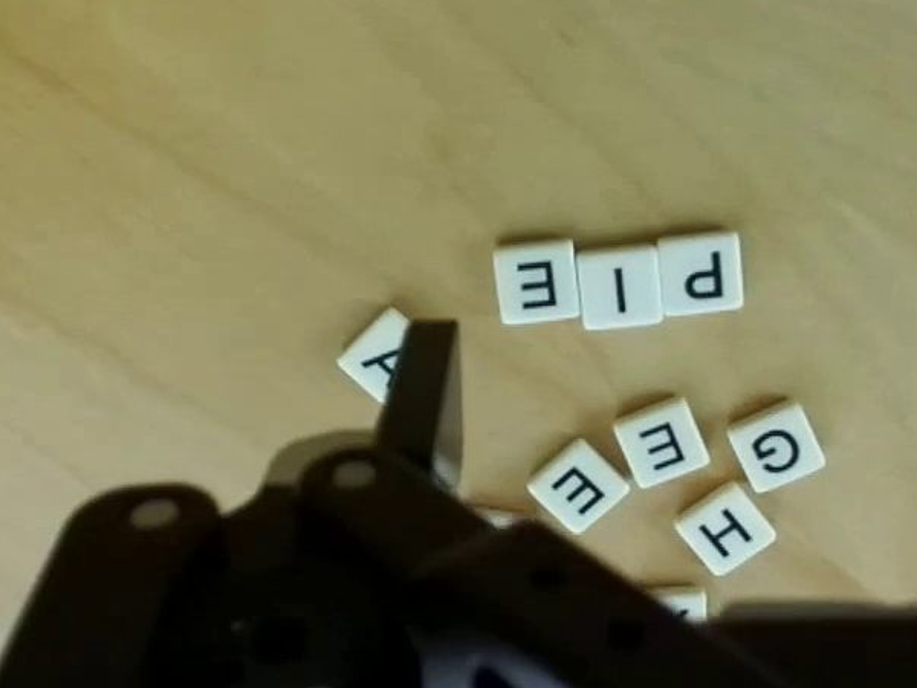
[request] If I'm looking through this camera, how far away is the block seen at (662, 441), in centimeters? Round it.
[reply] about 27 cm
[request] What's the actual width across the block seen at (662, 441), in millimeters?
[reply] about 19 mm
